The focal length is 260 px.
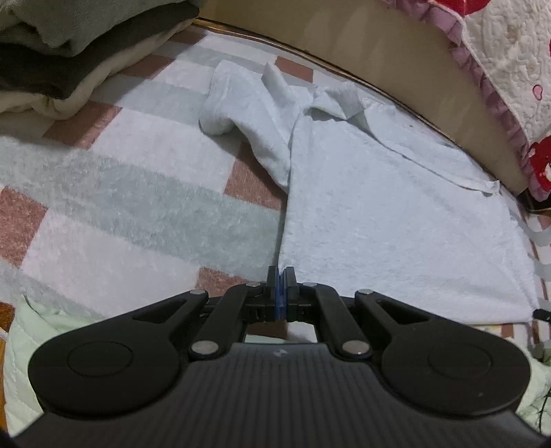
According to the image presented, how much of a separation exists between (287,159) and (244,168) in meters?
0.039

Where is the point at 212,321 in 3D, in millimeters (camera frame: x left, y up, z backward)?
(21, -33, -75)

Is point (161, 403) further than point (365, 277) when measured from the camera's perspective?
No

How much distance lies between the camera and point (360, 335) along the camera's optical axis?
66 mm

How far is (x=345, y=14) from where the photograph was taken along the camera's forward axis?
378 mm

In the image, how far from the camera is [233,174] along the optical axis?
0.720ft

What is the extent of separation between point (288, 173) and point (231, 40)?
31.4cm

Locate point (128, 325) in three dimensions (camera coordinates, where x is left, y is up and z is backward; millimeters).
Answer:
(45, -33, -63)

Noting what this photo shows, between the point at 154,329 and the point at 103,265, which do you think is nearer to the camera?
the point at 154,329

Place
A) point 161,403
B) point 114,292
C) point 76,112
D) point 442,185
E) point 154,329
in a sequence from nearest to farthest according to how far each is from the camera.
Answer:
point 161,403
point 154,329
point 114,292
point 76,112
point 442,185

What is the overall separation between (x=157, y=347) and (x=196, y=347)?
11mm

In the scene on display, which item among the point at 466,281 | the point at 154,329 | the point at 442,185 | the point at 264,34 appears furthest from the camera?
the point at 264,34

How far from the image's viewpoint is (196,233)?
18.0 cm

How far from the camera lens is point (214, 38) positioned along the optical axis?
0.353m

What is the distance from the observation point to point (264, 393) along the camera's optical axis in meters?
0.046

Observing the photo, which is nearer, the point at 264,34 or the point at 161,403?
the point at 161,403

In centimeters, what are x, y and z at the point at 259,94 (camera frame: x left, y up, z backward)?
(2.2, 14.0, -27.8)

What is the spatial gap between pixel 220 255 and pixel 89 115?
0.652 feet

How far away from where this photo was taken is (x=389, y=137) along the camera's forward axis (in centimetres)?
33.7

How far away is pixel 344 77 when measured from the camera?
456 mm

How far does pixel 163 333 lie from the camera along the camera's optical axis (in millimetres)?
63

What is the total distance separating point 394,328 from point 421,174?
0.312 m

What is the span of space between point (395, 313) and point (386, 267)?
0.141m
